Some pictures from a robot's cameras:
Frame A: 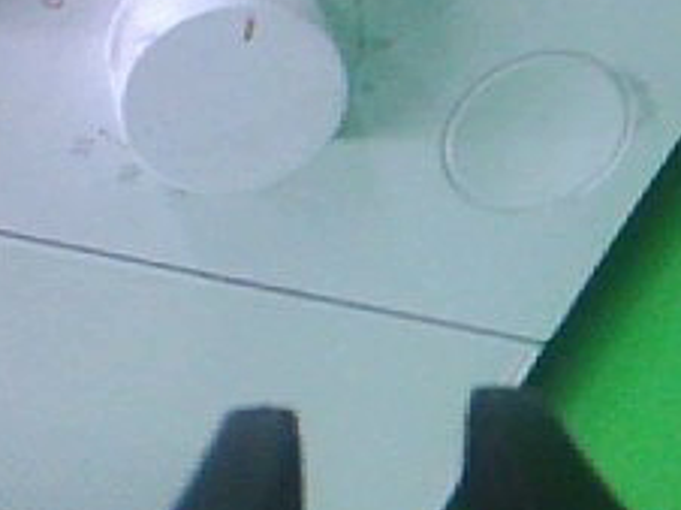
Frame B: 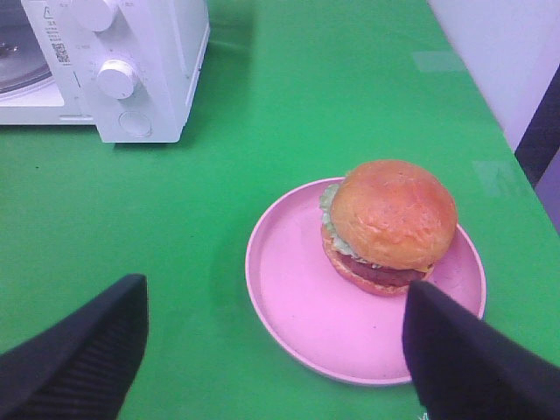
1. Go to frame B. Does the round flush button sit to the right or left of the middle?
Left.
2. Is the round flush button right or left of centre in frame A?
Right.
